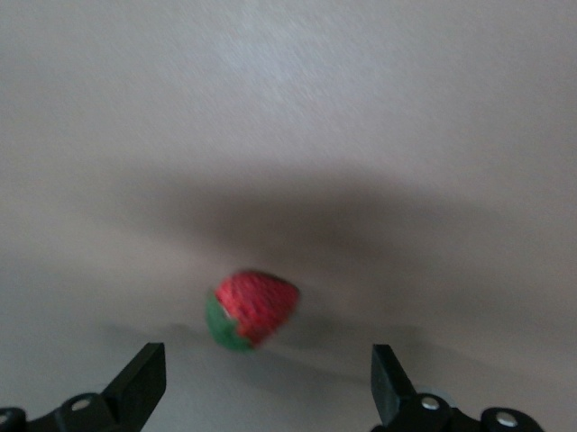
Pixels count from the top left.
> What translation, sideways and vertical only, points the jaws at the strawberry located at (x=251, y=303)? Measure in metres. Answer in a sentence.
In its own frame, the gripper should go toward the strawberry located at (x=251, y=303) by 0.006m left and 0.030m up.
